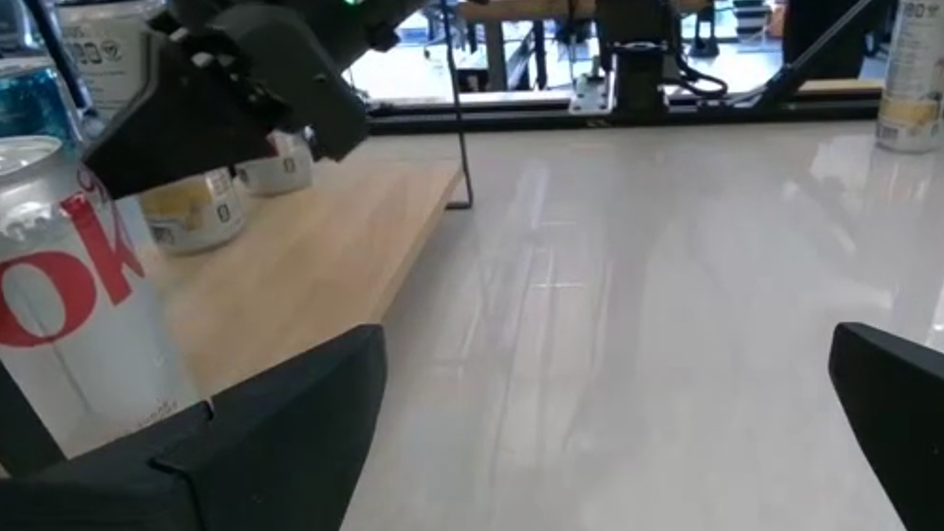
After the blue can located at column 8, row 100 and the white can located at column 193, row 208 trade places, the blue can located at column 8, row 100 ends up on which side of where it started in the image, left or right?
Options: left | right
right
Should a gripper that must stay clear of the white can located at column 193, row 208 avoid moving right from the blue can located at column 8, row 100, as seen by the camera?
Options: no | yes
yes
